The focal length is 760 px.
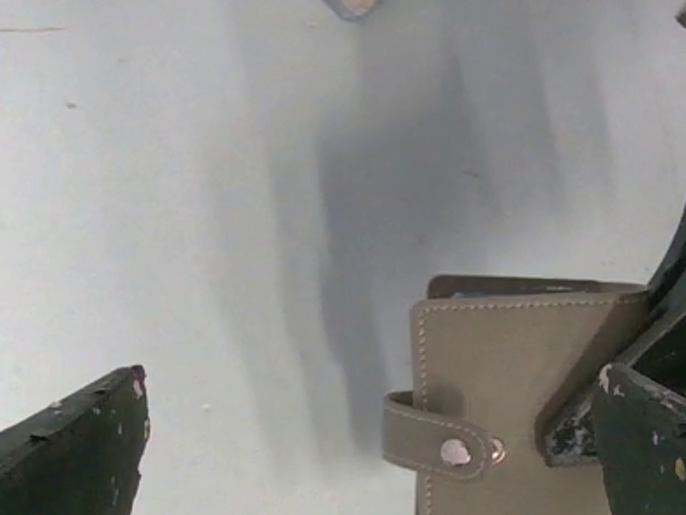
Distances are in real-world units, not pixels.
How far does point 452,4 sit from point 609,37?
8.9cm

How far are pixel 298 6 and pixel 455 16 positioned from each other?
0.073m

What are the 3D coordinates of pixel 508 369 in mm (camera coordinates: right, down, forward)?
(54, 37, 245)

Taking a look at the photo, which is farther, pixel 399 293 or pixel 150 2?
pixel 399 293

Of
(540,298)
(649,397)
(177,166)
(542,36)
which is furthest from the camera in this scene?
(542,36)

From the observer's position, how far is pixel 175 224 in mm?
275

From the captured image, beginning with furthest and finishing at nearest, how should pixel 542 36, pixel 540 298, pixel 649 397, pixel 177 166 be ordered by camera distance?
pixel 542 36
pixel 177 166
pixel 540 298
pixel 649 397

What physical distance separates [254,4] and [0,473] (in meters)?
0.237

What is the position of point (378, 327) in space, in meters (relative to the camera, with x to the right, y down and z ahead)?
(0.014, 0.028, 0.303)

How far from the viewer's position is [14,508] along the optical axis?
9.5 centimetres

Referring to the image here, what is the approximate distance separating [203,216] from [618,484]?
187 mm

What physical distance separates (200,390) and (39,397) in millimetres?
53

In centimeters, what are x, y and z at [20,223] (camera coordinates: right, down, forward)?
(-10.6, -1.1, 25.5)

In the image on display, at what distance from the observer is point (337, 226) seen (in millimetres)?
300

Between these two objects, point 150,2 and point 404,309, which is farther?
point 404,309

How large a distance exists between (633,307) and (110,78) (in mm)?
194

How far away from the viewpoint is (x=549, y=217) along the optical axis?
342mm

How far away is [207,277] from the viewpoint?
0.912 ft

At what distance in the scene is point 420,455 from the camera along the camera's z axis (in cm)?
24.2

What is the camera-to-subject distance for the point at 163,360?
0.269 metres

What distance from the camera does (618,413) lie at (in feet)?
0.432

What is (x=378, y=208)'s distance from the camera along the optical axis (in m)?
0.308

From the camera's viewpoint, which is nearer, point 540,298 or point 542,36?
point 540,298
